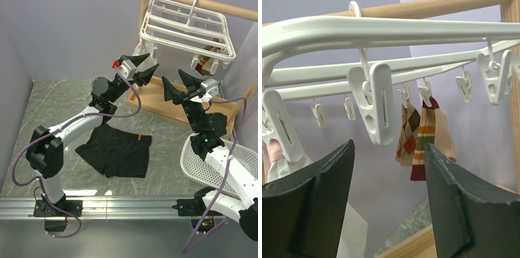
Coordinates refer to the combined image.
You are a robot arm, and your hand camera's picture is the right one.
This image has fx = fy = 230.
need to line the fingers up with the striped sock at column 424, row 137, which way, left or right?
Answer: Right.
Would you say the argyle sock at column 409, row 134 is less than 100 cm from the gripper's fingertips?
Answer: Yes.
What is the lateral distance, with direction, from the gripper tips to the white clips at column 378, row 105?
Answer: 0.6 cm left.
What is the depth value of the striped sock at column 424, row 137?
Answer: Approx. 49.0 cm.
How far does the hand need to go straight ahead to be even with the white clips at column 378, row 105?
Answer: Approx. 1.2 cm.
